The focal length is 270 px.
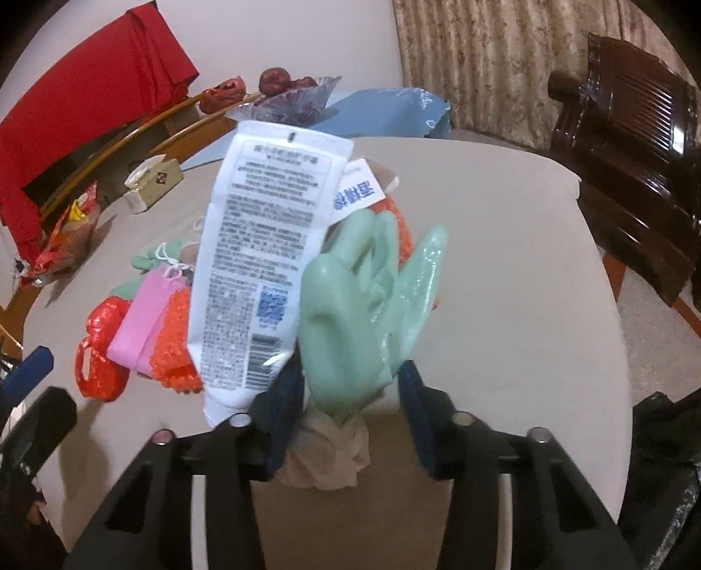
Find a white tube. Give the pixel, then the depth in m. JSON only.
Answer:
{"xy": [261, 270], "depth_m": 0.093}

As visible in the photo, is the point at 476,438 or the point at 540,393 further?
the point at 540,393

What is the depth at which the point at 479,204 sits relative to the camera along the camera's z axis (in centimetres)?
20.3

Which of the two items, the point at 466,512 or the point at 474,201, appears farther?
the point at 474,201

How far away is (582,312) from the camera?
0.120 meters

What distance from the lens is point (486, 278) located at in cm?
15.3

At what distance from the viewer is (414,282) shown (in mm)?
125

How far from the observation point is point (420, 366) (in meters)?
0.125

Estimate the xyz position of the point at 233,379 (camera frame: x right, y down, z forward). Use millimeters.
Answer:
(-48, 38, 100)

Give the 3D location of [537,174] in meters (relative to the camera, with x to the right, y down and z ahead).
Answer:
(0.205, -0.124, 0.230)

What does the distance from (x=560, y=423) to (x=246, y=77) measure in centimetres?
187.8

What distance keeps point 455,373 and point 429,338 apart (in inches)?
0.92

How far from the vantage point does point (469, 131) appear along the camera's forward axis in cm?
173.0

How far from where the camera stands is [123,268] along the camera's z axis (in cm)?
27.6

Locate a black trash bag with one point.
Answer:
(670, 461)

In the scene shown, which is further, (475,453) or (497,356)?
(497,356)

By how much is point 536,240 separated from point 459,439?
166 millimetres

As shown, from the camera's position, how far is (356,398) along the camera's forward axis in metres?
0.090

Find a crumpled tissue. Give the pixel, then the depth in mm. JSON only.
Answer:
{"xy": [324, 457], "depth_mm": 85}

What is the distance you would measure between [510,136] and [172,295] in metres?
2.161
